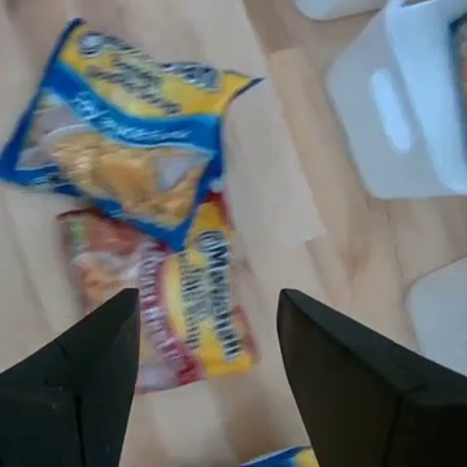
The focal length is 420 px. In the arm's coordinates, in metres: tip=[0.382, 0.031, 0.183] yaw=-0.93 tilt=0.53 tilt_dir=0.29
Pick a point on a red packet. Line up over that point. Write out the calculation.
Red packet: at (179, 305)
Spot straight below the gripper: (133, 298)
Offset right in the image ≈ 0.025 m
Offset up in the image ≈ -0.004 m
Image right, in the arm's axes = (cos(yaw), sin(yaw)) = (cos(-0.93), sin(-0.93)) = (0.598, -0.802)
Image up, in the arm's axes = (-sin(yaw), cos(yaw)) = (0.802, 0.598)
Move = offset right × image right + offset up × image up = 0.025 × (0.598, -0.802) + (-0.004) × (0.802, 0.598) = (0.012, -0.022) m
New position = tip + move = (0.382, 0.031) + (0.012, -0.022) = (0.394, 0.009) m
Length of the move = √(0.012² + (-0.022)²) = 0.025 m
Already lined up (within 0.02 m)? 0.025 ≥ 0.02, so no
